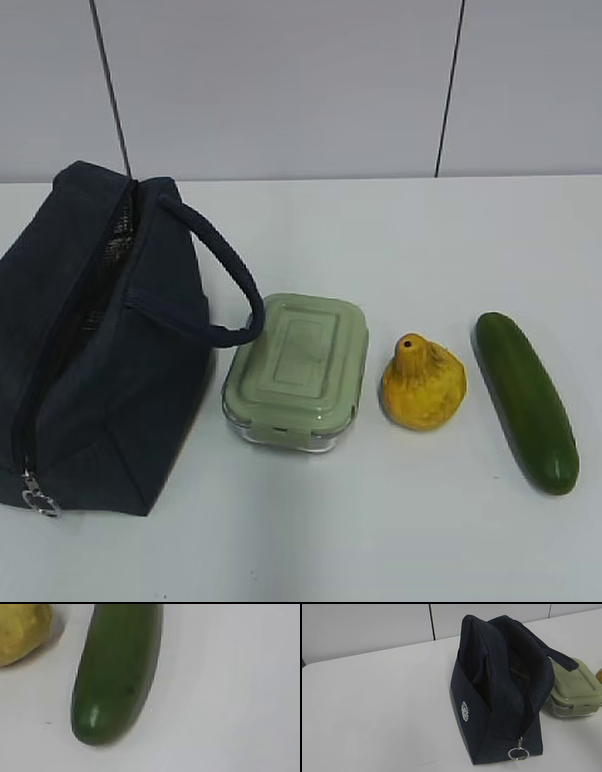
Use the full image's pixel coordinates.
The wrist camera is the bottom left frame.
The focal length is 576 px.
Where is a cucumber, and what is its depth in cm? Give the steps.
Location: (117, 643)
Edges: (84, 641), (156, 659)
Apparent size = √((156 - 84)² + (659 - 641)²) = 74 px
Physical size ≈ 5.3 cm
Distance from the camera = focal length · physical size / apparent size = 576 · 5.3 / 74 = 41.3 cm
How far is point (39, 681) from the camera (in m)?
0.433
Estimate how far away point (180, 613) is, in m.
0.473
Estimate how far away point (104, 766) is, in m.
0.393
